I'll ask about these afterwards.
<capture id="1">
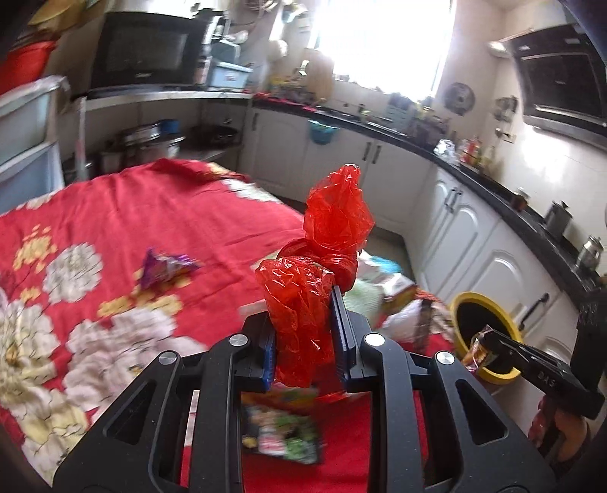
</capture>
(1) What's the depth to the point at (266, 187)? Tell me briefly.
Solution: Maybe 65.3in.
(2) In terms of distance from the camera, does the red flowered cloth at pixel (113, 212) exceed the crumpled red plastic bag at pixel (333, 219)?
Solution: Yes
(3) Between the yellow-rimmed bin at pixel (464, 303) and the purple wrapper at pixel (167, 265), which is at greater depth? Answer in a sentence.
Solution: The yellow-rimmed bin is deeper.
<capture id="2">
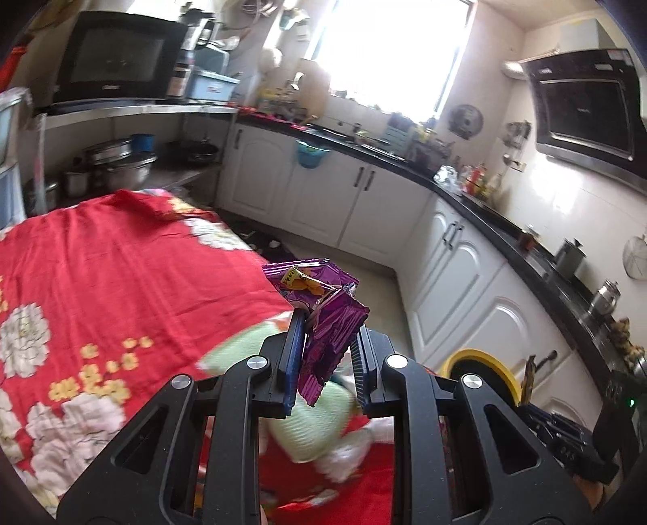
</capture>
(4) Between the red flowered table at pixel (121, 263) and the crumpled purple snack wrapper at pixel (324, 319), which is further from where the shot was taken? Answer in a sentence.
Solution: The red flowered table lies farther out.
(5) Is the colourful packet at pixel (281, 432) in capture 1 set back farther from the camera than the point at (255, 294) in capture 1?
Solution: No
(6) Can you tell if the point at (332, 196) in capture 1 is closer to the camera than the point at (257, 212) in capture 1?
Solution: Yes
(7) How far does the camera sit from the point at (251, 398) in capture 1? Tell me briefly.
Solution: 6.5in, roughly.
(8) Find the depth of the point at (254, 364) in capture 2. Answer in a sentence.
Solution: It's about 2.9in away.
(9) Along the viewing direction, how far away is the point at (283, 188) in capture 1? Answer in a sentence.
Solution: Its depth is about 64.5in.
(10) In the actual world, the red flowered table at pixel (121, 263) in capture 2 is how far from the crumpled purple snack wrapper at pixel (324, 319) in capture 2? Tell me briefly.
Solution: Roughly 14.6in.
